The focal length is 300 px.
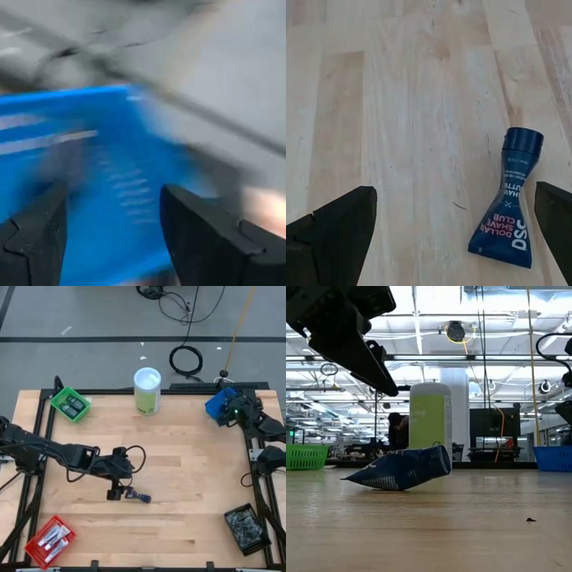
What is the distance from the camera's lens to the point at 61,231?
0.088 m

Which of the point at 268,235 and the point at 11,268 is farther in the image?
the point at 268,235

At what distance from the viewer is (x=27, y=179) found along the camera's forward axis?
193 mm

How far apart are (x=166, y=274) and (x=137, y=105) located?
122 millimetres

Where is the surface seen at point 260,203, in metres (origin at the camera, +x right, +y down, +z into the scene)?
(0.104, 0.055, 0.300)

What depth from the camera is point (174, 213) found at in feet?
0.298

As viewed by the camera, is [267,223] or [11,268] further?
[267,223]

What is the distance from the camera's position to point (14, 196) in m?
0.187

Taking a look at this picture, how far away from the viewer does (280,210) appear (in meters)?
0.309

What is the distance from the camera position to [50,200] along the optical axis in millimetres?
84

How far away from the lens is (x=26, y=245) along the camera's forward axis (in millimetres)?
58

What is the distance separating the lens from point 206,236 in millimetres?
74

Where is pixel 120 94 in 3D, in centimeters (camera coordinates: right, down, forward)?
(-1.6, -3.4, 21.1)

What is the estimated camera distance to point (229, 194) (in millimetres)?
284

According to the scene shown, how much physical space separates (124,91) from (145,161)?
0.167 feet

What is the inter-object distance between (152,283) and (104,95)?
0.134 meters

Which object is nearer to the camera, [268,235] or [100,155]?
[268,235]

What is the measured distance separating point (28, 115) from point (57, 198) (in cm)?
11.2

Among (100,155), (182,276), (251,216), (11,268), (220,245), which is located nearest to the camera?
(11,268)

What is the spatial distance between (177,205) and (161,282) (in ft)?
0.486

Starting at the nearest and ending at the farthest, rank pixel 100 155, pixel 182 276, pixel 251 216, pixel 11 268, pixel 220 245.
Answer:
pixel 11 268
pixel 220 245
pixel 182 276
pixel 100 155
pixel 251 216

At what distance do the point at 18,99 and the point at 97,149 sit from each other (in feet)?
0.216

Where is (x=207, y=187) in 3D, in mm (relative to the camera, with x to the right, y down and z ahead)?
(54, 39, 279)
